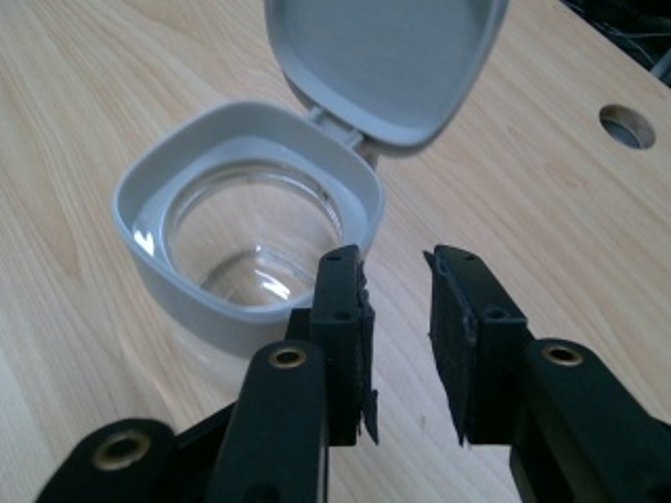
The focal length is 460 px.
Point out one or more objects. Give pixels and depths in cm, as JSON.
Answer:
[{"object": "jar", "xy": [250, 252], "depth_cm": 25.3}]

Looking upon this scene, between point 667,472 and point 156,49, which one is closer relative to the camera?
point 667,472

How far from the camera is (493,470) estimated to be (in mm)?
214

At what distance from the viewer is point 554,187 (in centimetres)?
31.2

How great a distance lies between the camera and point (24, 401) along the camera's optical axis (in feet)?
0.664

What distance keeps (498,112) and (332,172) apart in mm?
222

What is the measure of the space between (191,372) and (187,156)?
106 millimetres

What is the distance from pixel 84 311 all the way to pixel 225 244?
7.4cm

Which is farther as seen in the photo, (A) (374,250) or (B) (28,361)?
(A) (374,250)

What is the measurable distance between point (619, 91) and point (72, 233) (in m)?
0.427

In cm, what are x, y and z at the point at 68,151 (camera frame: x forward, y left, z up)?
(26.9, 15.3, 5.7)

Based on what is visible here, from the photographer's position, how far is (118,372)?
8.40 inches

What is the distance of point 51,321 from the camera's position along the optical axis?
22.1 cm

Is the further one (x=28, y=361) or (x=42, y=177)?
(x=42, y=177)

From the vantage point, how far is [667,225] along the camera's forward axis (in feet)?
1.018

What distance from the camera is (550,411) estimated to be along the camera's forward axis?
5.9cm

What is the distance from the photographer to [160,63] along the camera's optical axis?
0.315 meters

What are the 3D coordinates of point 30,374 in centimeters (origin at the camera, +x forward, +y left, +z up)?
(20.8, 13.5, -5.5)
